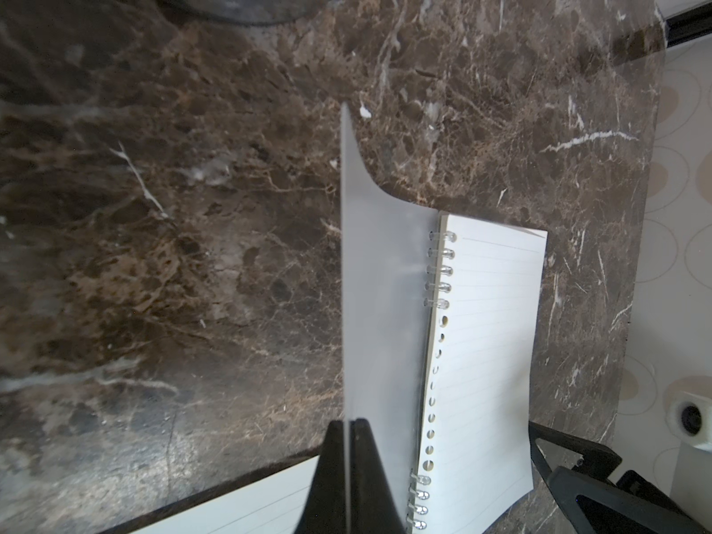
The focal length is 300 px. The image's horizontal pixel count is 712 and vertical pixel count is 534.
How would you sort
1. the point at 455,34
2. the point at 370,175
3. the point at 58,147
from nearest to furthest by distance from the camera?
the point at 58,147
the point at 370,175
the point at 455,34

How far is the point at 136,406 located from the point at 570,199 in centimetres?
37.4

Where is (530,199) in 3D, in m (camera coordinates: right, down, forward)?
(0.147, -0.054, 0.259)

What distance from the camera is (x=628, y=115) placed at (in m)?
0.38

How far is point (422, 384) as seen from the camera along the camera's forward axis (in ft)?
0.64

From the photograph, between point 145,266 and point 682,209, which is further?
point 682,209

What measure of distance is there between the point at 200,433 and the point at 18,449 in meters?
0.05

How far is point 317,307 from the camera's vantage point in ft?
0.48

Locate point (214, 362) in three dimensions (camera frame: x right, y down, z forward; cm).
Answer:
(-5.8, 3.6, 12.0)

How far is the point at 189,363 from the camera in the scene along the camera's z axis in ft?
0.38

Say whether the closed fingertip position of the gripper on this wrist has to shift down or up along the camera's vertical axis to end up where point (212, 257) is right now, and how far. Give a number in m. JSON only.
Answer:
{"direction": "up", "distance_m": 0.054}

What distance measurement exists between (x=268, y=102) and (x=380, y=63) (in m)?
0.07

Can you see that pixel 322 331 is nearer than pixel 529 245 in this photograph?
Yes

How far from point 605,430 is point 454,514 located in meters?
0.40

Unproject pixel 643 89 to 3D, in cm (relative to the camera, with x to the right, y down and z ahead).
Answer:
(37.6, -21.8, 40.4)

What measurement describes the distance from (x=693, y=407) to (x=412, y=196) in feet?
0.84

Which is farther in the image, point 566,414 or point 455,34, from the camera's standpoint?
point 566,414

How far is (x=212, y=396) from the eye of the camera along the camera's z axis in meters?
0.12

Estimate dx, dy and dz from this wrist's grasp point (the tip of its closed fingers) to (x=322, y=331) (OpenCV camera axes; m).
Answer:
(-0.014, -0.020, 0.054)

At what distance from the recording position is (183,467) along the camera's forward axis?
11.6cm

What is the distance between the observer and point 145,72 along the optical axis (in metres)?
0.10

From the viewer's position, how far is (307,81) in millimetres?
131

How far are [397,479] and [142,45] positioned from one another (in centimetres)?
23.9

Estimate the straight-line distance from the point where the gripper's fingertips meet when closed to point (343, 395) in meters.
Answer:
0.07

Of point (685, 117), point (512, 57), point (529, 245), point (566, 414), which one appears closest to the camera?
point (512, 57)

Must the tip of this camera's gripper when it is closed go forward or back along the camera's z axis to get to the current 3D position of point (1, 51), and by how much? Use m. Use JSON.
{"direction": "back", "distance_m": 0.017}

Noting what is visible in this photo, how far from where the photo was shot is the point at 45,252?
0.286 ft
